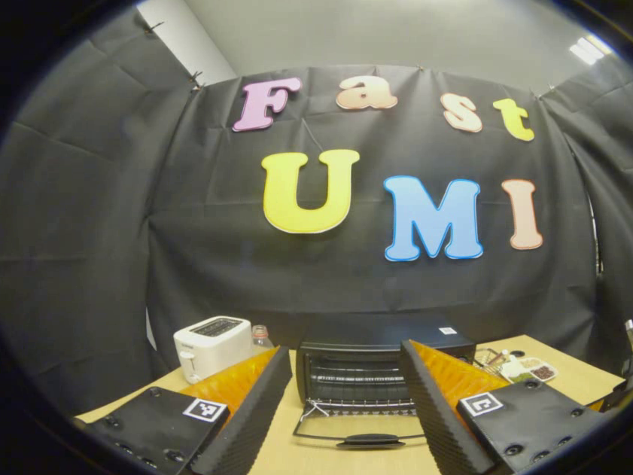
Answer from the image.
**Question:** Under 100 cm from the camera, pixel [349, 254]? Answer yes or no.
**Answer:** yes

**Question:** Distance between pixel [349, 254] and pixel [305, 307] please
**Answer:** 25 cm

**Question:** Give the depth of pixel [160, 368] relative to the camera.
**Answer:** 73 cm

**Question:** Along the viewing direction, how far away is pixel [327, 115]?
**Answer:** 92 cm

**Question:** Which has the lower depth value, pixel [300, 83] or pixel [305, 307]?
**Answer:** pixel [305, 307]

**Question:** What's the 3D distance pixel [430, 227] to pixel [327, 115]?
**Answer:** 68 cm

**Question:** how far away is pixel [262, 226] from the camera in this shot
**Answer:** 82 cm

